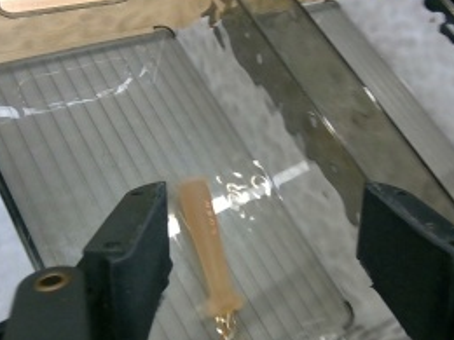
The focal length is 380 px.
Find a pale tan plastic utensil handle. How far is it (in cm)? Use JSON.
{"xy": [224, 300], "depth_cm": 21.4}
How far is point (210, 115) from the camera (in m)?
0.27
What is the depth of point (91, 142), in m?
0.23
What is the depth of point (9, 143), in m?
0.22
